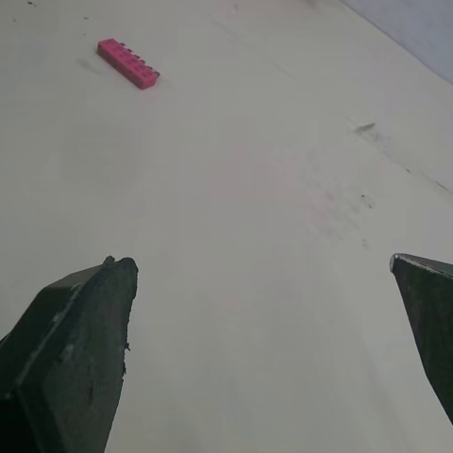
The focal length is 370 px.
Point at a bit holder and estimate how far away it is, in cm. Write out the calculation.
Position in the image: (127, 62)
Edges: (101, 41), (153, 84)
Apparent span = sqrt((153 - 101)^2 + (84 - 41)^2) = 67 px
Physical span ≈ 4.9 cm
Depth = focal length * physical span / apparent span = 370 * 4.9 / 67 = 27.1 cm
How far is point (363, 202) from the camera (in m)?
0.295
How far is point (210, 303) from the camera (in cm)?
17.8
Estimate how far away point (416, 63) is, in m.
0.641
